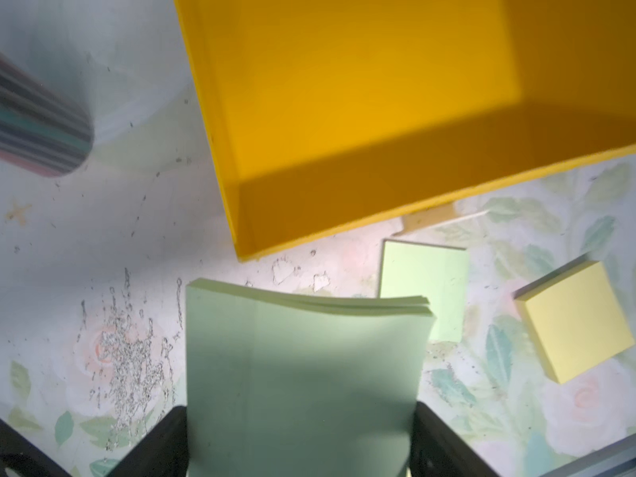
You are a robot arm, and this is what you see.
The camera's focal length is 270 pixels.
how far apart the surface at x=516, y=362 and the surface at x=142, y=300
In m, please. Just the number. 0.338
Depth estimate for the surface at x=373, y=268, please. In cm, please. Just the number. 24.0
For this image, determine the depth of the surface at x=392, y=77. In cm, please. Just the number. 24.2
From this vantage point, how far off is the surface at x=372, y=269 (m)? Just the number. 0.240
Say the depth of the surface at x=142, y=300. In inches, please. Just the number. 8.5
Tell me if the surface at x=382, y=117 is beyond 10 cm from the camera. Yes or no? Yes.
